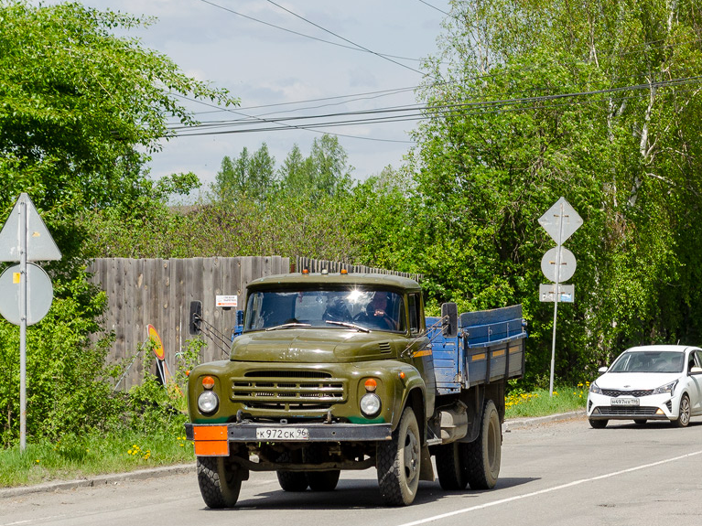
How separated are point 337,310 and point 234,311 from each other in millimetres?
8344

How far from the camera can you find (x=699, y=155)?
114 feet

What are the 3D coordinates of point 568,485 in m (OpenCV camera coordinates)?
(2.57, 2.63, 15.01)

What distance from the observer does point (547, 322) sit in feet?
99.2

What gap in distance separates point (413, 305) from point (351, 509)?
92.3 inches

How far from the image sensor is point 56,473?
1491 centimetres

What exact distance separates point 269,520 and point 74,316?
7.32m

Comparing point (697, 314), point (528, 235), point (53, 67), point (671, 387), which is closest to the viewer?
point (53, 67)

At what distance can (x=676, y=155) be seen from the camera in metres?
34.7

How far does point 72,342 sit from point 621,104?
21331 mm

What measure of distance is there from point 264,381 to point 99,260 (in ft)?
36.2

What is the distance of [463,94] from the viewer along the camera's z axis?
30879 millimetres

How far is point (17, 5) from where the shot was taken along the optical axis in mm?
19272

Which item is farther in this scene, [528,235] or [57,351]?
[528,235]

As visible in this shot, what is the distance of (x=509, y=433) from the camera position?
23.9m

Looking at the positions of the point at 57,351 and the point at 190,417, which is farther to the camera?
the point at 57,351

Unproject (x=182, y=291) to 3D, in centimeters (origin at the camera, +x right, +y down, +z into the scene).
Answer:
(-291, 49, 2169)

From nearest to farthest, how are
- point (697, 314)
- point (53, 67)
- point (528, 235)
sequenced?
point (53, 67) → point (528, 235) → point (697, 314)

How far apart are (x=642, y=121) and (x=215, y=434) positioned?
78.8ft

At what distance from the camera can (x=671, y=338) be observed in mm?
40196

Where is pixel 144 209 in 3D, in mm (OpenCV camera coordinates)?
(-4156, -1066, 25189)

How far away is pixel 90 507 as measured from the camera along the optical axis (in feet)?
43.6
